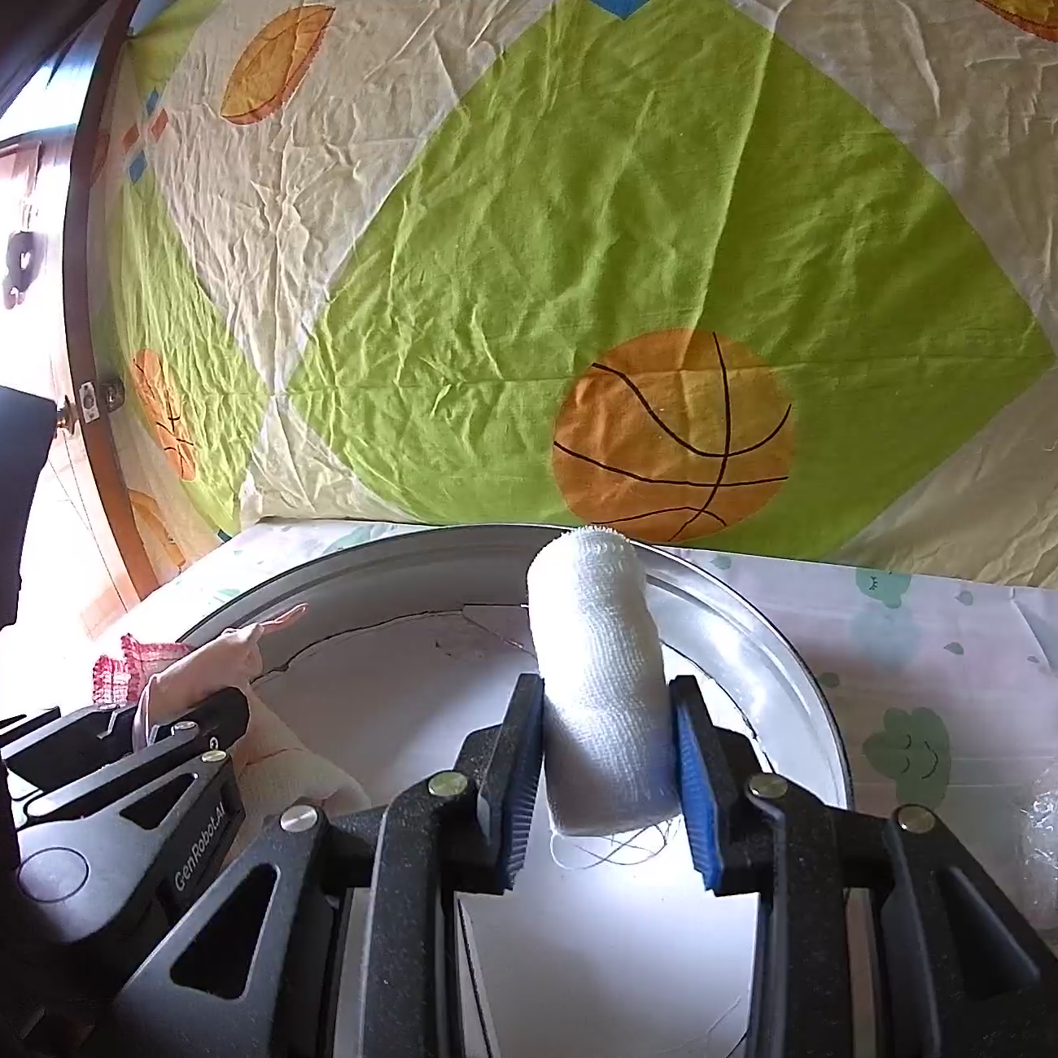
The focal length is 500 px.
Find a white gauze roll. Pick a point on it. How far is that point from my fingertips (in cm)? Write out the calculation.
Where the fingertips would meet: pixel (607, 698), depth ≈ 12.9 cm
White gauze roll: pixel (608, 725), depth ≈ 10.4 cm
Ahead = object depth − fingertip depth = 10.4 − 12.9 = -2.5 cm
Right of the fingertips ≈ 0.0 cm
Down from the fingertips ≈ -0.1 cm
Straight-line distance = √(ahead² + right² + down²) = √((-2.5)² + 0.0² + (-0.1)²) = 2.5 cm
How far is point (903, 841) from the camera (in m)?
0.060
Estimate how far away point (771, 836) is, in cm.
6.9
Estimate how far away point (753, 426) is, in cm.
26.8
